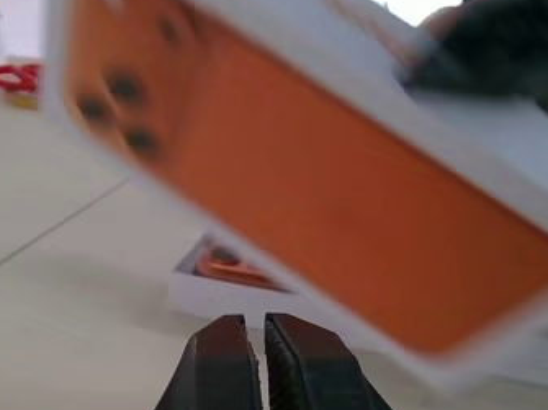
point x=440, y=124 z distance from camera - 162 mm
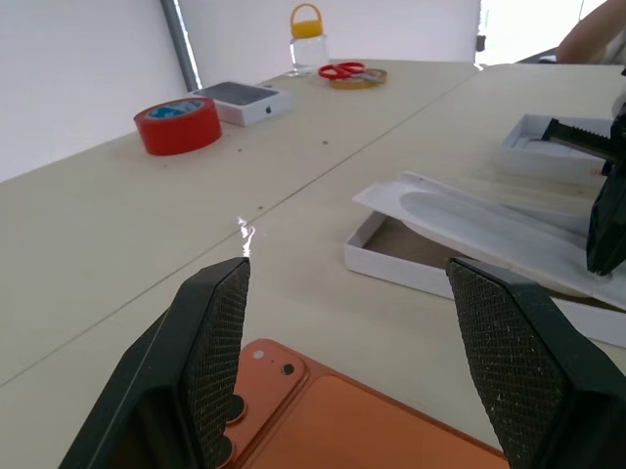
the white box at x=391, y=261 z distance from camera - 250 mm
